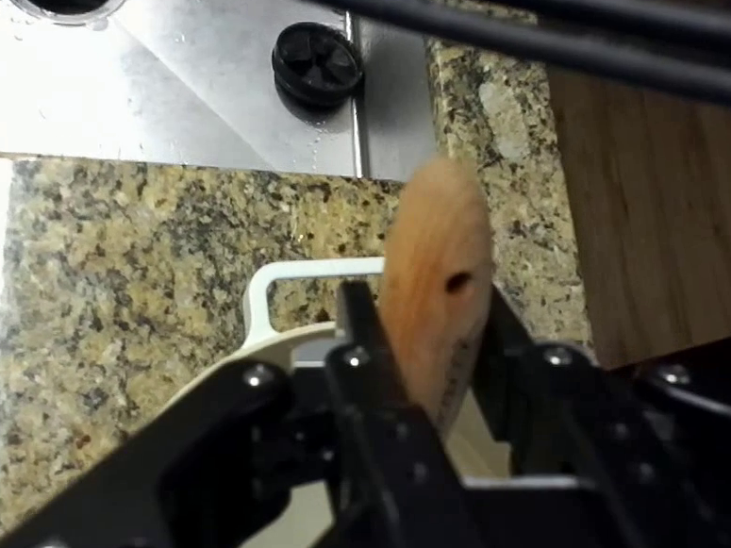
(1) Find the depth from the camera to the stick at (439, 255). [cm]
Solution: 13.9 centimetres.
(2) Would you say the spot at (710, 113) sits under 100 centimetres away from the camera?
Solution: No.
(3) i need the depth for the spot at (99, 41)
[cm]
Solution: 59.5 centimetres.
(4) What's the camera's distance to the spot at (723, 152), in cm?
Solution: 182.7 centimetres.
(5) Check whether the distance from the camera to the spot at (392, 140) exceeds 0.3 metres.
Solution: Yes.
